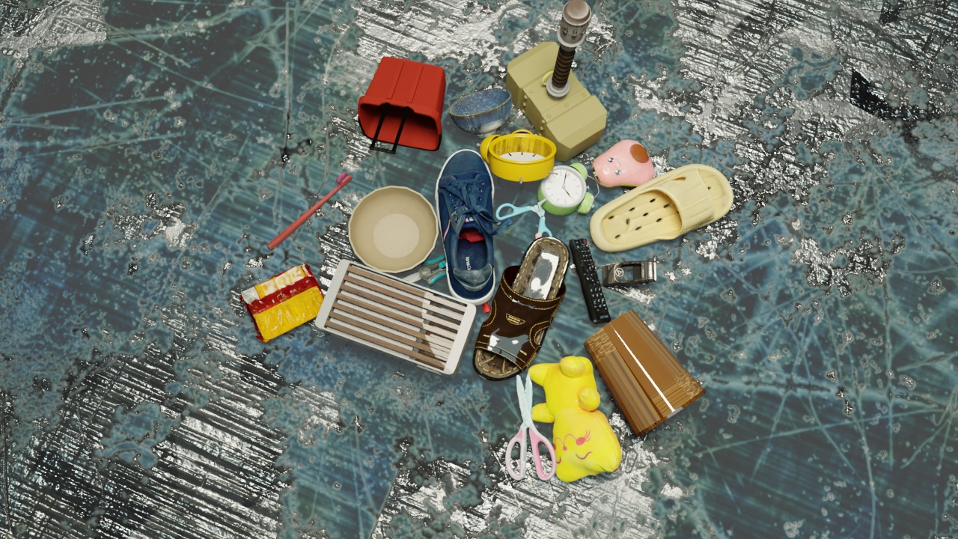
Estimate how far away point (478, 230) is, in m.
1.073
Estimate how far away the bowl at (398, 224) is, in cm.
118.0
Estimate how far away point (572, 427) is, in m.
1.058
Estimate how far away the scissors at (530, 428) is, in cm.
111.4
